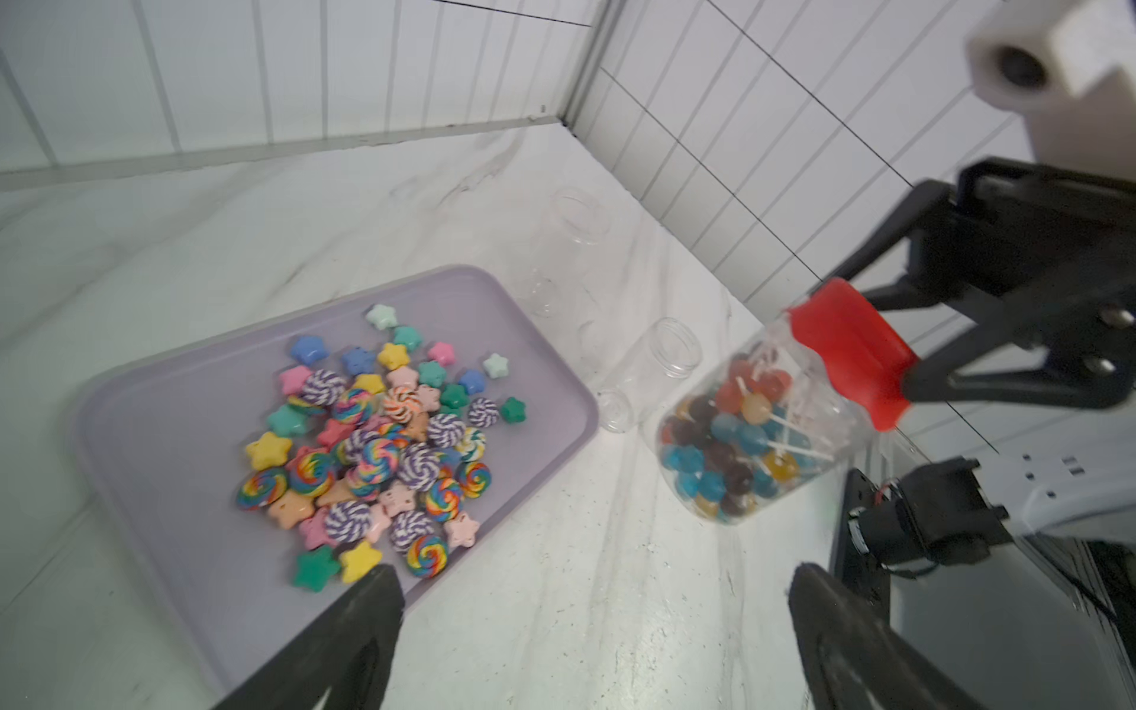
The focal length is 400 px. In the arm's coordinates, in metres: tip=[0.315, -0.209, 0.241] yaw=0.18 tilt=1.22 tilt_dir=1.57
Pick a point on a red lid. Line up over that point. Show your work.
Red lid: at (852, 354)
Going straight down, the gripper lands at: (431, 668)
Error right in the image: about 0.115 m
Error up in the image: about 0.090 m
Image right, in the arm's axes = (cos(yaw), sin(yaw)) = (cos(0.18), sin(0.18)) = (0.984, 0.179)
Image up, in the arm's axes = (-sin(yaw), cos(yaw)) = (-0.179, 0.984)
Move = error right * image right + error up * image up = 0.115 * (0.984, 0.179) + 0.090 * (-0.179, 0.984) = (0.097, 0.109) m
New position = tip + move = (0.315, -0.209) + (0.097, 0.109) = (0.412, -0.100) m
Distance to move = sqrt(0.097^2 + 0.109^2) = 0.146 m
Lined up before moving (within 0.02 m)? 0.146 >= 0.02, so no
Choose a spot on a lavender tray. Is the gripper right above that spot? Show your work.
Lavender tray: at (161, 431)
Going straight down, the gripper lands at: (431, 668)
Error right in the image: about -0.185 m
Error up in the image: about 0.102 m
Image right, in the arm's axes = (cos(yaw), sin(yaw)) = (cos(0.18), sin(0.18)) = (0.984, 0.179)
Image up, in the arm's axes = (-sin(yaw), cos(yaw)) = (-0.179, 0.984)
Move = error right * image right + error up * image up = -0.185 * (0.984, 0.179) + 0.102 * (-0.179, 0.984) = (-0.200, 0.067) m
New position = tip + move = (0.315, -0.209) + (-0.200, 0.067) = (0.115, -0.142) m
Distance to move = sqrt((-0.200)^2 + 0.067^2) = 0.211 m
Lined up (within 0.02 m)? 0.211 >= 0.02, so no
